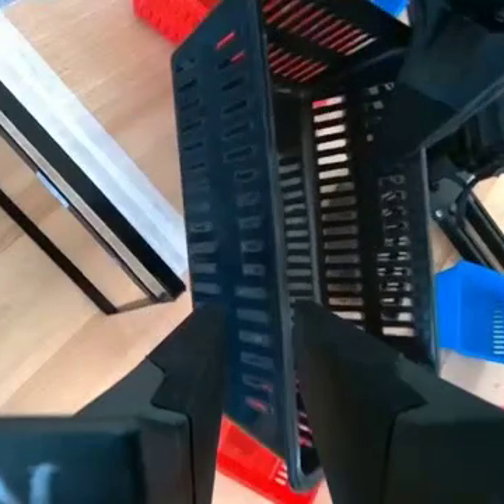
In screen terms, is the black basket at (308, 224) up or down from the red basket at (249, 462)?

Up

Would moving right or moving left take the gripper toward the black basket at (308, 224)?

Right

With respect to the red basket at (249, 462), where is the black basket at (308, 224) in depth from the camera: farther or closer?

Closer

